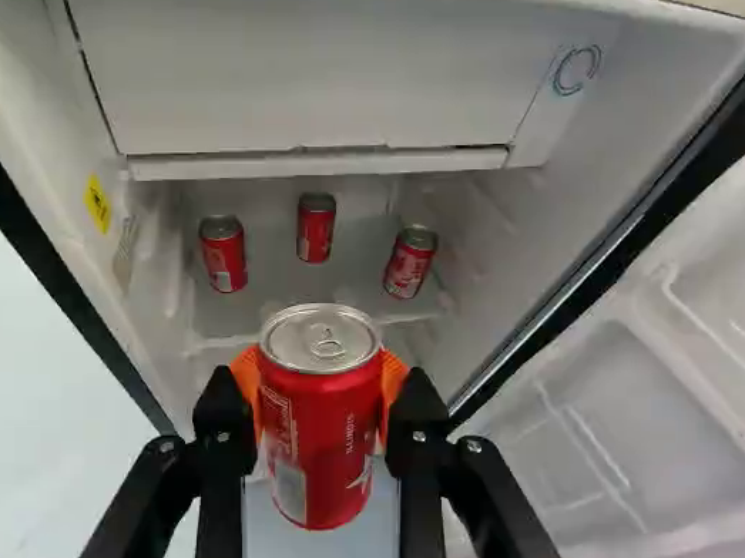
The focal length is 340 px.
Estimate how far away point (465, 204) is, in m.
0.464
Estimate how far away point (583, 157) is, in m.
0.300
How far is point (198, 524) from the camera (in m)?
0.096
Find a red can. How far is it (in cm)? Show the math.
Location: (416, 241)
Edge pixels: (395, 297), (423, 226)
Size in the image = √((423 - 395)² + (297 - 226)²) = 76 px
Actual size ≈ 10.9 cm
Distance = focal length × actual size / size in the image = 340 × 10.9 / 76 = 48.8 cm
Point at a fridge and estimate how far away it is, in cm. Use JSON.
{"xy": [549, 104], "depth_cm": 29.0}
